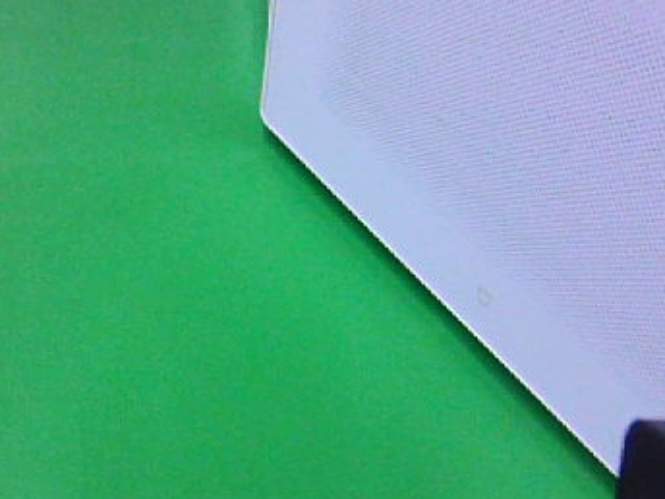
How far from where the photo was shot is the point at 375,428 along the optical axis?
41.2 cm

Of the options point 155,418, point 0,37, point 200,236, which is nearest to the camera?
point 155,418

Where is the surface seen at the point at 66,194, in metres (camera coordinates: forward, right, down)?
(0.487, -0.138, -0.029)

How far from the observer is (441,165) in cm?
42.5

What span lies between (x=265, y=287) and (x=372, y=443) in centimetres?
9.6

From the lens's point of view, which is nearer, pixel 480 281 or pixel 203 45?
pixel 480 281

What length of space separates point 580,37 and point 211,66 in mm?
282

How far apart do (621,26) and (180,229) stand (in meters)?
0.237

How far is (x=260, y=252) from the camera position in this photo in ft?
1.557

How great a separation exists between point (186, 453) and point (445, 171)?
165 millimetres

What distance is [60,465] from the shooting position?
1.250 ft

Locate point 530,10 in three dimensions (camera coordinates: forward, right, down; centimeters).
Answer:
(35.5, 7.1, -8.6)

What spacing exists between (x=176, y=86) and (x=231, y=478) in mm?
259

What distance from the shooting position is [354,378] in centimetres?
42.8

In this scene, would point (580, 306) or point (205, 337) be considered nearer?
point (580, 306)

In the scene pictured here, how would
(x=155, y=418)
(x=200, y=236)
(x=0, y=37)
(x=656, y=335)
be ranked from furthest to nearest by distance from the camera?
(x=0, y=37) > (x=200, y=236) > (x=155, y=418) > (x=656, y=335)

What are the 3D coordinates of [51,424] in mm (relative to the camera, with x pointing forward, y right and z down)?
(393, -118, 74)

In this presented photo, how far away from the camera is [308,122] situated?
1.646 ft

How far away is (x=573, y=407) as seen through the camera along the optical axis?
41.4cm

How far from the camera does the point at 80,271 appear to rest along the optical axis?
0.452 meters

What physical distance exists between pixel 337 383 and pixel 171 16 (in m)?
0.294

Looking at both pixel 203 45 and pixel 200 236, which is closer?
pixel 200 236

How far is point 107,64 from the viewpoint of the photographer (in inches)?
22.21
